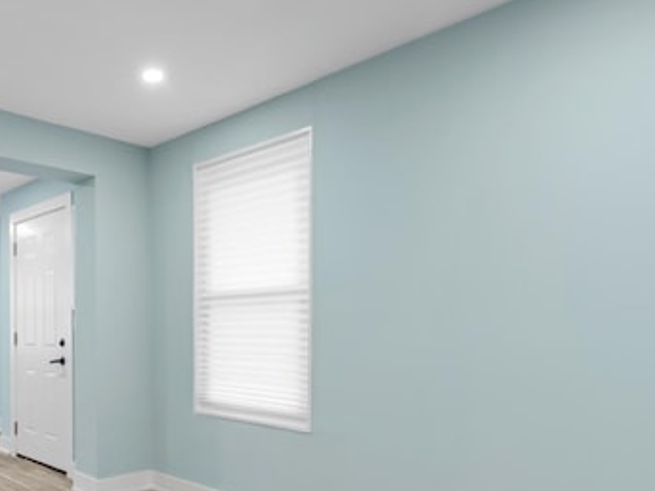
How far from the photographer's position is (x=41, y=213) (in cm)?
472

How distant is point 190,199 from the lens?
3.97 m

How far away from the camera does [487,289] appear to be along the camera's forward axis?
2.66 metres

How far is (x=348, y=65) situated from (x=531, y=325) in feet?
5.59

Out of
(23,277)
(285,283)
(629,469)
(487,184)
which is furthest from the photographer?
(23,277)

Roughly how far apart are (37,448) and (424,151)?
169 inches

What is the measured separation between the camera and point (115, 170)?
404 cm

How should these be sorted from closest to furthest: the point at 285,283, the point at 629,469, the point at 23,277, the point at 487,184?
the point at 629,469, the point at 487,184, the point at 285,283, the point at 23,277

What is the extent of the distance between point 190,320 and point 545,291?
2366 millimetres

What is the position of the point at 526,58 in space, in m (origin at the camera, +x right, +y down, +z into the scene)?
(0.83, -0.80, 2.70)

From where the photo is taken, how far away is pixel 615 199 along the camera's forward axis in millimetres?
2434

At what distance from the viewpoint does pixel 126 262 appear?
4.04 metres

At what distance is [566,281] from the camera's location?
8.17ft

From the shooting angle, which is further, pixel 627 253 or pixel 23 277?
pixel 23 277

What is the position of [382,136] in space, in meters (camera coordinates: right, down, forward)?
(0.26, -0.56, 3.07)

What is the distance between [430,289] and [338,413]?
2.84ft

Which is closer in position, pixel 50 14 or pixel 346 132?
pixel 50 14

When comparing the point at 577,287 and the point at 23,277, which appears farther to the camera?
the point at 23,277

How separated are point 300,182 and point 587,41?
1539 mm

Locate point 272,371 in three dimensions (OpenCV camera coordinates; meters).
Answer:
(-0.36, 0.81, 3.39)

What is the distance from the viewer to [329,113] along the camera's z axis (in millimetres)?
3292

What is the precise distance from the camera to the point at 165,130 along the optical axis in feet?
13.0

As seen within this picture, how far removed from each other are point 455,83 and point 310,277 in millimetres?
1247
